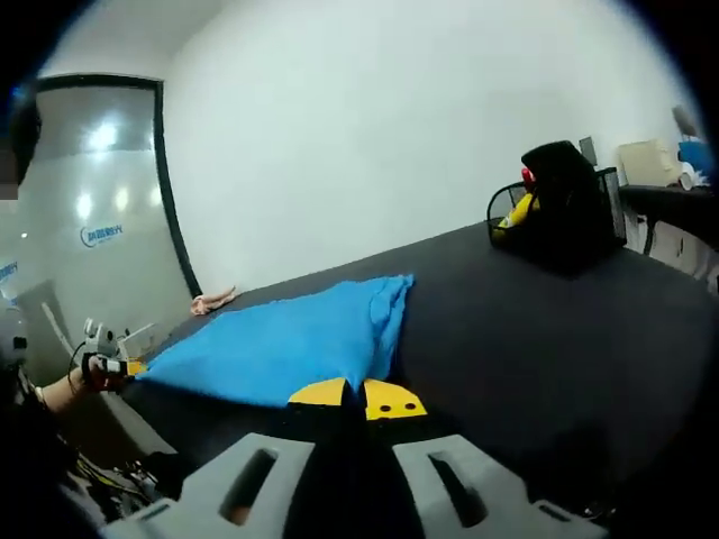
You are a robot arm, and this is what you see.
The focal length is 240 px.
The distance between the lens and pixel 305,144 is 700 mm.
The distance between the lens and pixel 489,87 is 478 mm.
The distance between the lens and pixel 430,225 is 669 mm.
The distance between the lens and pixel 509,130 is 508 mm.
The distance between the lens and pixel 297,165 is 731 mm.
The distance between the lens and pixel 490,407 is 97 mm.
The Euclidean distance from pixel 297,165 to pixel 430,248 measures 520 mm.
